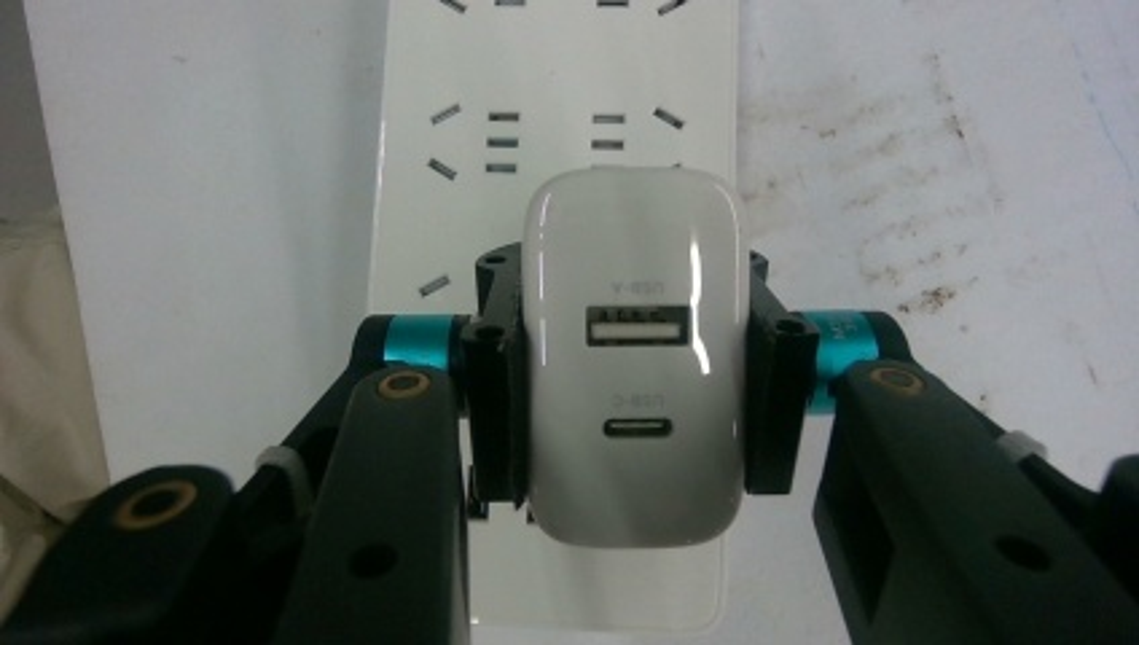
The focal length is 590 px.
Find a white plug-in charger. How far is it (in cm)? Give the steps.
Pixel: (635, 248)
Edge pixels: (635, 170), (635, 544)
Span in the image = 544 - 170 = 374 px
Physical span ≈ 5.9 cm
Depth = focal length * physical span / span in the image = 590 * 5.9 / 374 = 9.3 cm
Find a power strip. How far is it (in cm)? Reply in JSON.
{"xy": [538, 87], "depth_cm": 14.0}
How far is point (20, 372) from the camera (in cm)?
28.1
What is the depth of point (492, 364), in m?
0.083
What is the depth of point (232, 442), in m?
0.168
